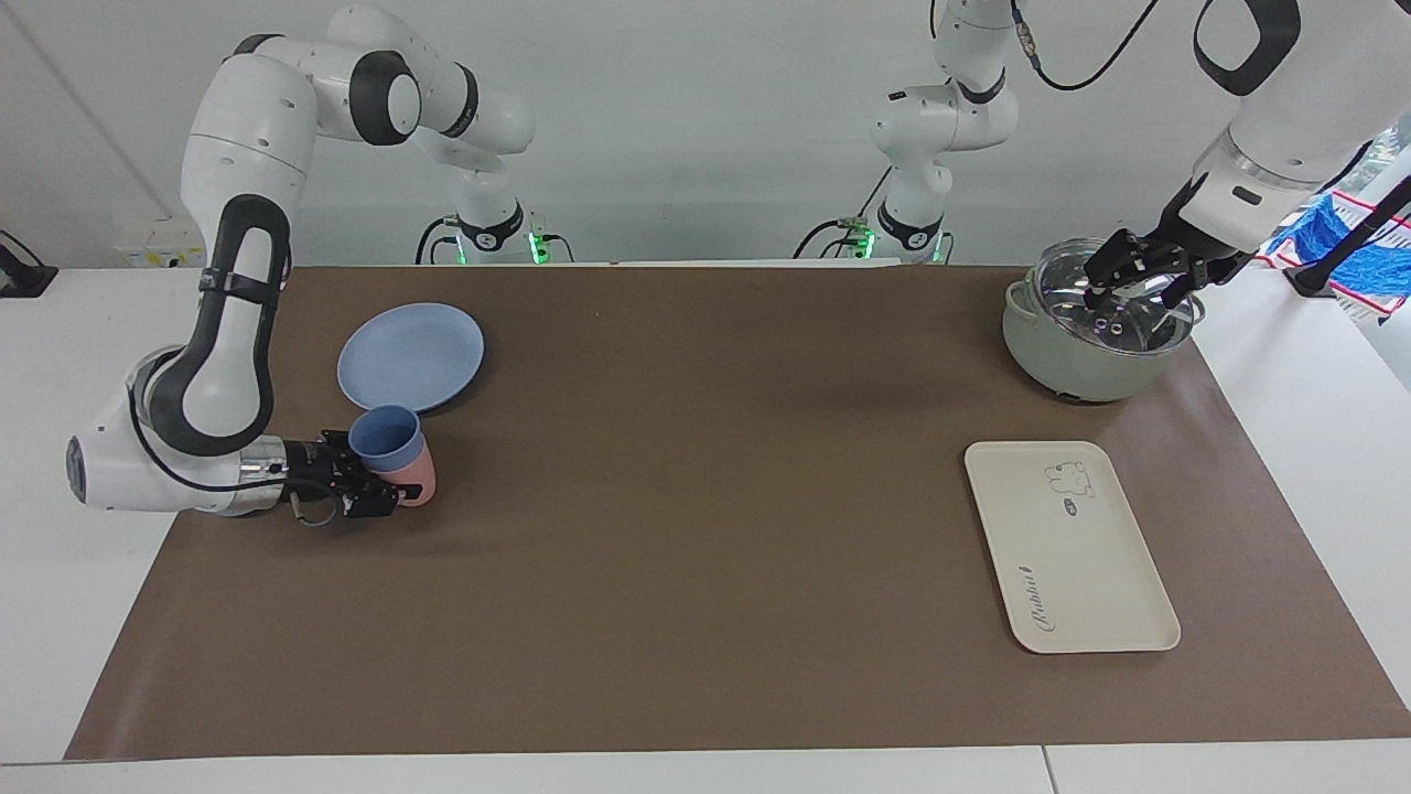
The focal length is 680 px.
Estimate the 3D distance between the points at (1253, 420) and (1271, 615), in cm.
33.4
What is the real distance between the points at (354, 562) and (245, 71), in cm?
59.6
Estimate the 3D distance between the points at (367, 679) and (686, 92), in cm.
138.9
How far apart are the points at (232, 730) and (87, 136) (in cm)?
161.6
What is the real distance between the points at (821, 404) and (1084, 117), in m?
1.260
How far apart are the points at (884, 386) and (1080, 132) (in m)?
1.169
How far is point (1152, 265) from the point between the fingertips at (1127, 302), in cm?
8.2
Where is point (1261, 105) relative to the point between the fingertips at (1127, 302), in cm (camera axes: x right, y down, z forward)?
-2.3, -12.7, -20.8
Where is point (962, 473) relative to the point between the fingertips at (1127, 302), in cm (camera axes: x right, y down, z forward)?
-8.4, 21.6, 25.4
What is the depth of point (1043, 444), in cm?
102.4
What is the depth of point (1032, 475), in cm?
99.8
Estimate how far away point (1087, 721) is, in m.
0.807
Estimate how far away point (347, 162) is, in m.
1.739
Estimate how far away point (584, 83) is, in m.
1.602
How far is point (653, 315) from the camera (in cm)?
117.7
